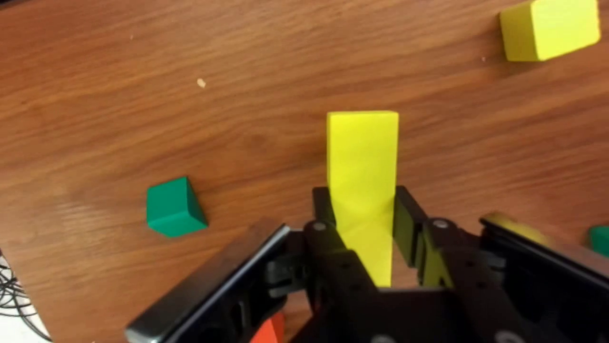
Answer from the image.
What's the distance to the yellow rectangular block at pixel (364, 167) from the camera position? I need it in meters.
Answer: 0.163
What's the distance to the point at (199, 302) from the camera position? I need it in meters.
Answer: 0.088
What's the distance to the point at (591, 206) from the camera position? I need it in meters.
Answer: 0.231
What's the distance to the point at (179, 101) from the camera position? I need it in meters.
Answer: 0.225
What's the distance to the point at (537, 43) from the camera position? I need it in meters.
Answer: 0.172
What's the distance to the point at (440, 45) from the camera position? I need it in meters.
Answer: 0.206
